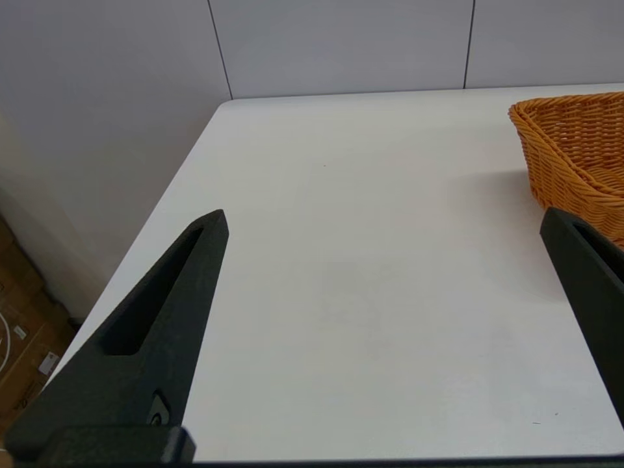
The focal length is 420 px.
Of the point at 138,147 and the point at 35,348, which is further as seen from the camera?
the point at 35,348

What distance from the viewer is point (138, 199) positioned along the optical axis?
0.906m

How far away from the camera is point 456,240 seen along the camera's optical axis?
0.408 m

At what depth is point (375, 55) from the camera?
26.04 inches

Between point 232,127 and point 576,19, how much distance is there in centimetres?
54.9

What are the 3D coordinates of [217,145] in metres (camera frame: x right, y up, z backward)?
(-0.130, 0.124, -0.608)

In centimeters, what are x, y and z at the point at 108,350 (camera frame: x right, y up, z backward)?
(-3.7, -2.1, -8.0)

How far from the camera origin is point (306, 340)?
33.8 cm

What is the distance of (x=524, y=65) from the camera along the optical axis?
650mm

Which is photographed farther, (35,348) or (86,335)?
(35,348)

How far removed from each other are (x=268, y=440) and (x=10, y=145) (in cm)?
87.2

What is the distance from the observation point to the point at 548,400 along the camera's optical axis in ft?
0.897

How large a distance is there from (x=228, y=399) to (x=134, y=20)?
60.3 centimetres

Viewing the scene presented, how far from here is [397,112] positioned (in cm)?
64.0

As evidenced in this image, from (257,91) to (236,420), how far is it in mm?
564

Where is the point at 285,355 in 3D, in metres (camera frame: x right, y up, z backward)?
(-0.020, -0.095, -0.330)

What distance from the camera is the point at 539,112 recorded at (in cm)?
43.1

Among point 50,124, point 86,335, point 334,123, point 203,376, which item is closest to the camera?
point 203,376

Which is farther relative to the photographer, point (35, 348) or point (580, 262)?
point (35, 348)

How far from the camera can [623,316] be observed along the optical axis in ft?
0.255

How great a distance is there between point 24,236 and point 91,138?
398 millimetres

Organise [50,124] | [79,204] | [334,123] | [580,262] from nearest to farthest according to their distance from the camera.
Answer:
[580,262] → [334,123] → [50,124] → [79,204]

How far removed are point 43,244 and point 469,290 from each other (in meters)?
1.045
